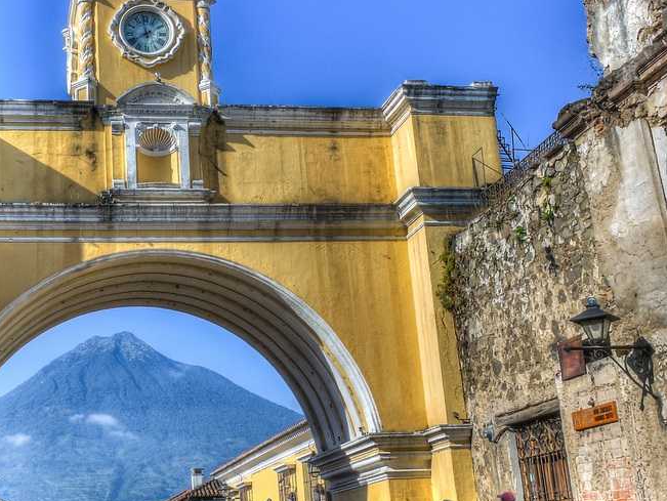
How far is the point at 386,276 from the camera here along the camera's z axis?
16.5 m

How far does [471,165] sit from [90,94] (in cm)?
618

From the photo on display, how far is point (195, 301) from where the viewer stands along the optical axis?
707 inches

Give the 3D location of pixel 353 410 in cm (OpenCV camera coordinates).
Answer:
(32, 250, 1601)

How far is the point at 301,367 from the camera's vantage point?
17.7 m

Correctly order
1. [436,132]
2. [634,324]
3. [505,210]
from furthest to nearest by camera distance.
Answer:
[436,132] → [505,210] → [634,324]

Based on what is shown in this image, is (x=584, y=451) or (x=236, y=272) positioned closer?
(x=584, y=451)

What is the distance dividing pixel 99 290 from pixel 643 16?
10.1 m

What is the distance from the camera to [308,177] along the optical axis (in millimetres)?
16702

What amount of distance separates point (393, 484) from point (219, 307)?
461cm

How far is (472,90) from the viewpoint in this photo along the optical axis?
55.1 feet

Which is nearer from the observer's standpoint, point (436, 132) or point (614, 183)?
point (614, 183)

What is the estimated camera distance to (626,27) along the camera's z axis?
10.5m

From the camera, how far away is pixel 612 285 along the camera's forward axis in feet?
35.3

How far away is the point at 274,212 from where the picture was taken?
16.1 meters

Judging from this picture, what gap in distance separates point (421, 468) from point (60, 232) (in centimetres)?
652

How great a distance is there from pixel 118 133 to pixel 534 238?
6766 mm

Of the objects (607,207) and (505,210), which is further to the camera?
(505,210)

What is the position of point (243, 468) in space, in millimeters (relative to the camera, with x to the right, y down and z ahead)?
(-2812, 6803, 31735)

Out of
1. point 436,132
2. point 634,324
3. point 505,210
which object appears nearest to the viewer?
point 634,324

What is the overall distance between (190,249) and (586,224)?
6543mm

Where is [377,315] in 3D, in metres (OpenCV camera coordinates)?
(0.70, 1.03, 16.30)

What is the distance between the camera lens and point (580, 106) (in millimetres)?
11205
